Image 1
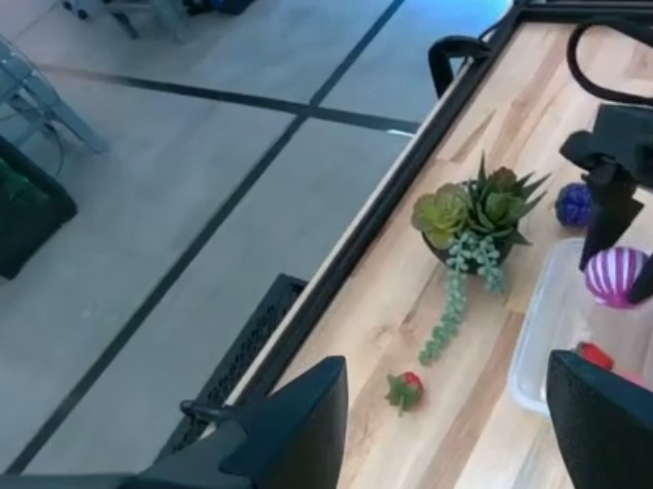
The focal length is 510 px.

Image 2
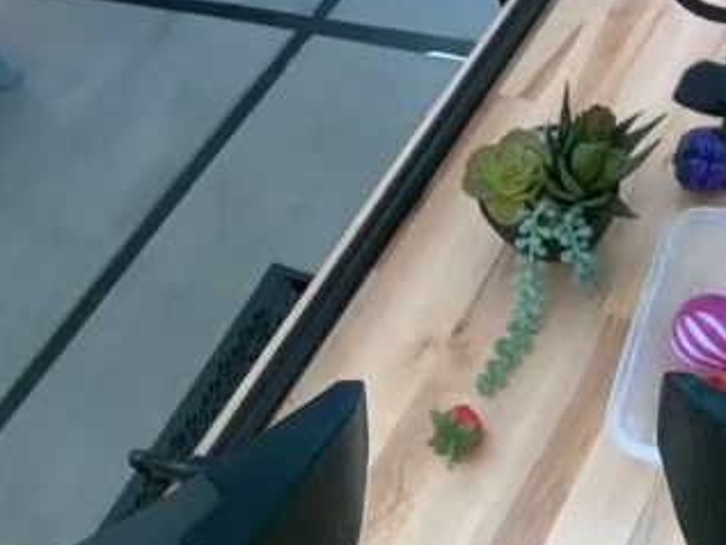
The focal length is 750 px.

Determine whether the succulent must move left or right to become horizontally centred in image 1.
left

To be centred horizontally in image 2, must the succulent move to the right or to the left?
left

